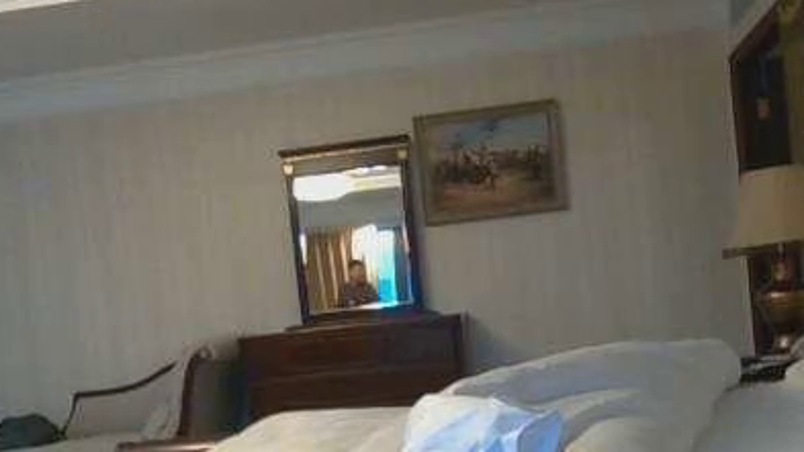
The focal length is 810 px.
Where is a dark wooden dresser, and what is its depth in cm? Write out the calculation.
Position in the image: (373, 360)
Opposite edges: (243, 375), (463, 354)
Size in pixels = √((463 − 243)² + (375 − 354)²) = 221 px
Real size ≈ 111.7 cm
Depth = focal length × real size / size in pixels = 810 × 111.7 / 221 = 409.4 cm
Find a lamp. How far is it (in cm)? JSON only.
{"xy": [778, 213], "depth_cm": 292.1}
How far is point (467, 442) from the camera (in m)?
0.825
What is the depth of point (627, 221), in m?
4.339
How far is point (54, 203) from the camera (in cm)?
459.7
